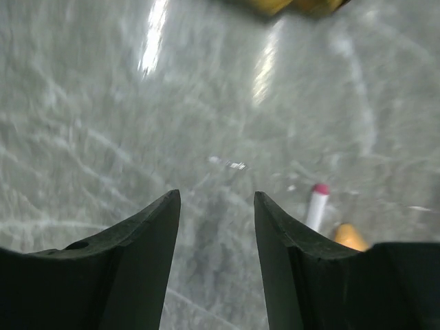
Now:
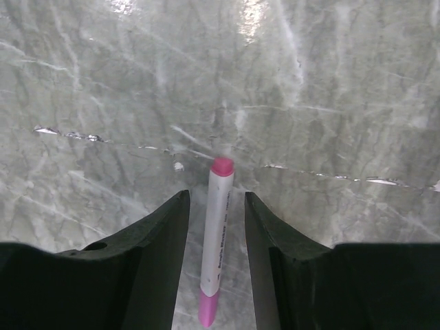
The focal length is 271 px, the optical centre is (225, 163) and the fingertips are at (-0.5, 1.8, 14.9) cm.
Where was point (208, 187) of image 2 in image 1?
[310, 203]
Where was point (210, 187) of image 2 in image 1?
[311, 203]
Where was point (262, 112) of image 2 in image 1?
[348, 157]
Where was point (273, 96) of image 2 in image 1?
[355, 148]
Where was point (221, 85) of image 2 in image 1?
[325, 139]
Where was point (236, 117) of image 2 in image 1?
[332, 158]
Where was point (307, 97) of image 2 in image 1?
[375, 150]
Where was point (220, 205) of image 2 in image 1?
[319, 216]
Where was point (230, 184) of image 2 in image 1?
[324, 202]
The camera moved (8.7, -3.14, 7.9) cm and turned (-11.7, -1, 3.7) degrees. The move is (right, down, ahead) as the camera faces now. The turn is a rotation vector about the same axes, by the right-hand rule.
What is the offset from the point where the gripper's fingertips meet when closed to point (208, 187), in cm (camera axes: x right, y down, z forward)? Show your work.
In image 1: (310, 203)
Lens distortion: small
Corrected for the turn = (310, 203) rotated by (11.7, 1, -3.7) degrees = (315, 142)
Disparity in x = 315 - 208 = 107 px
Pixels from centre = 315 - 225 = 90 px
Depth = (focal length * move right - pixels from centre * move ahead) / disparity = (271 * 8.7 - 90 * 7.9) / 107 = (2357.7 - 711) / 107 = 1646.7 / 107 = 15.4 cm
Right of the camera = (x - centre x) * depth / focal length = (208 - 225) * 15.4 / 271 = -1.0 cm
Down from the camera = (y - centre y) * depth / focal length = (187 - 163) * 15.4 / 271 = 1.4 cm
Offset = (right, down, depth) - fingertips = (-1.0, 1.4, 15.4) - (-0.5, 1.8, 14.9) = (-0.5, -0.4, 0.5) cm
Is that point where the fingertips would close? maybe
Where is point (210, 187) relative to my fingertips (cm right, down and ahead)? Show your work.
In image 1: (311, 203)
Lens distortion: small
Corrected for the turn = (311, 203) rotated by (11.7, 1, -3.7) degrees = (316, 142)
Disparity in x = 316 - 210 = 106 px
Pixels from centre = 316 - 225 = 91 px
Depth = (focal length * move right - pixels from centre * move ahead) / disparity = (271 * 8.7 - 91 * 7.9) / 106 = (2357.7 - 718.9) / 106 = 1638.8 / 106 = 15.5 cm
Right of the camera = (x - centre x) * depth / focal length = (210 - 225) * 15.5 / 271 = -0.9 cm
Down from the camera = (y - centre y) * depth / focal length = (187 - 163) * 15.5 / 271 = 1.4 cm
Offset = (right, down, depth) - fingertips = (-0.9, 1.4, 15.5) - (-0.5, 1.8, 14.9) = (-0.4, -0.4, 0.6) cm
Is that point where the fingertips would close? maybe
